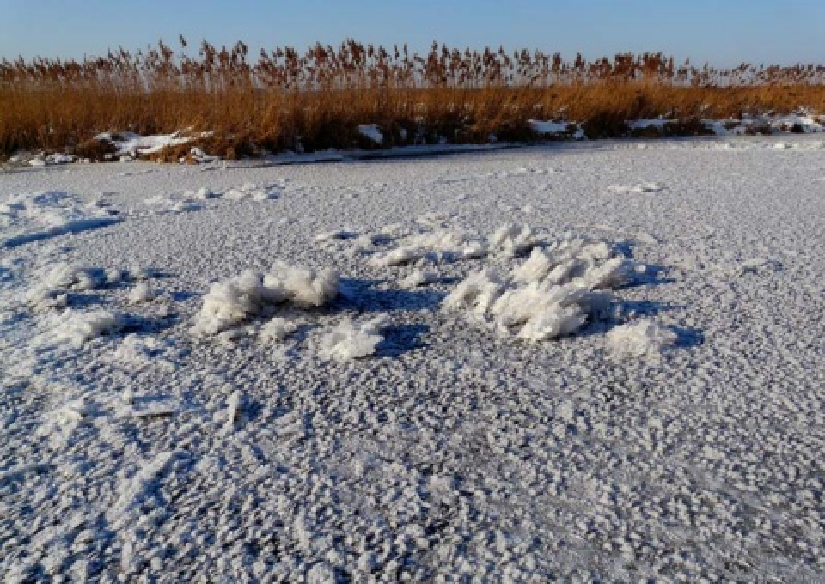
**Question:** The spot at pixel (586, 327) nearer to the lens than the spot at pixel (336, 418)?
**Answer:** no

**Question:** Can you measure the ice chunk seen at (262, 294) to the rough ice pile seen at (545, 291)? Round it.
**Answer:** 4 feet

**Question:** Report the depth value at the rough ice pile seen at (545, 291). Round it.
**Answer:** 15 feet

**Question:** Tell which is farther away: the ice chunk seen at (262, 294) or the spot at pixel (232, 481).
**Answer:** the ice chunk seen at (262, 294)

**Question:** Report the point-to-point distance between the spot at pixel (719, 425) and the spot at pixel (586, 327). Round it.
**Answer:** 3 feet

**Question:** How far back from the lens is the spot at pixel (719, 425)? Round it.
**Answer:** 11 feet

